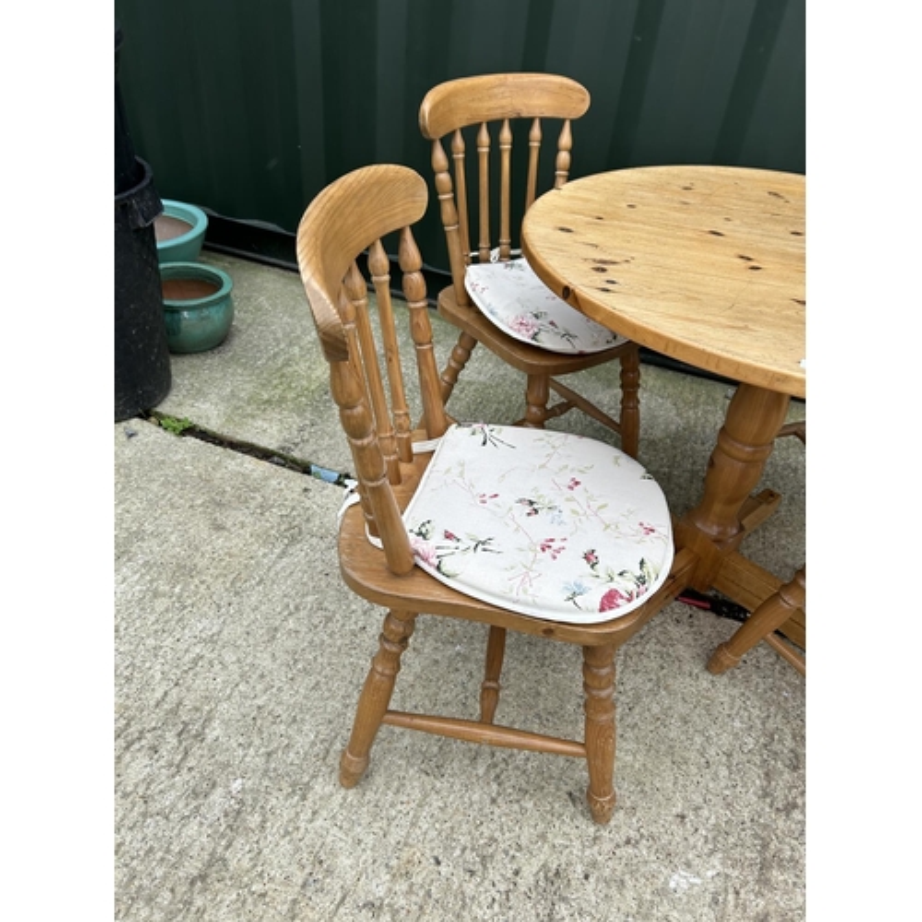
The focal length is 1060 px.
Operator: how wide would u say the pine chair with floral cushion seen at <469, 496> is
Answer in meters.
Robot: 0.42 metres
Operator: Let me know the depth of the pine chair with floral cushion seen at <469, 496>. Answer in meters.
Robot: 1.60 metres
Operator: Give the true size of the floral seat cushion seen at <541, 522> along its longest axis. Answer in meters.
Robot: 0.39 metres
Operator: Test: the green plant pot seen at <196, 305> width greater than 0.12 metres?
Robot: yes
Operator: What is the maximum extent of the pine chair with floral cushion seen at <469, 496>, in meters?
Robot: 0.97 metres
Operator: Depth reading at the floral seat cushion seen at <541, 522>, in meters?
Robot: 1.56 metres
